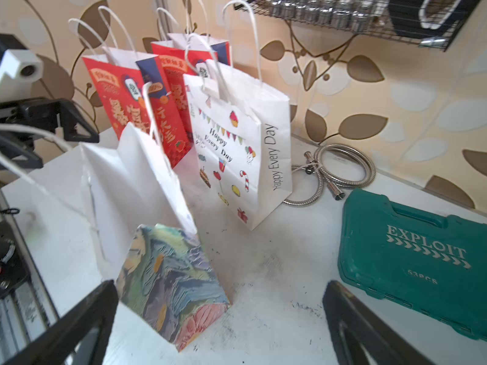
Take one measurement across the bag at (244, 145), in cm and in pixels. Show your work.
Real size ≈ 29.0 cm
Opposite edges: (233, 68), (257, 224)
Size in the image = √((257 - 233)² + (224 - 68)²) = 158 px
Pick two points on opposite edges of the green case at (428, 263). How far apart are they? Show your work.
Real size ≈ 17.2 cm
Opposite edges: (416, 310), (442, 216)
Size in the image = √((442 - 416)² + (310 - 216)²) = 98 px
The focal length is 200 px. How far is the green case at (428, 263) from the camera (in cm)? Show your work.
Depth = focal length × real size / size in the image = 200 × 17.2 / 98 = 35.1 cm
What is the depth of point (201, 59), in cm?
45.9
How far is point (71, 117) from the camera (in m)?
0.325
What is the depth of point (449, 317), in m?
0.313
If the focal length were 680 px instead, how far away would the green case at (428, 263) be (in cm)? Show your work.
Depth = focal length × real size / size in the image = 680 × 17.2 / 98 = 119.3 cm
